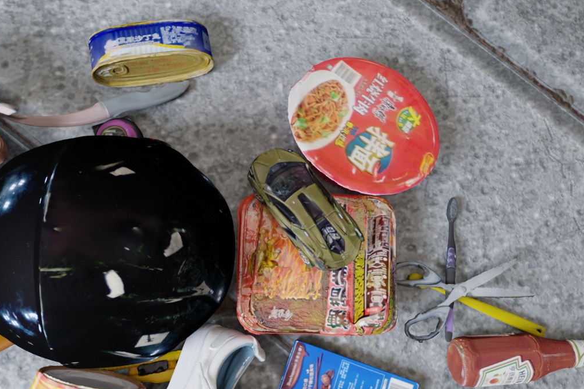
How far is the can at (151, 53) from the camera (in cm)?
65.7
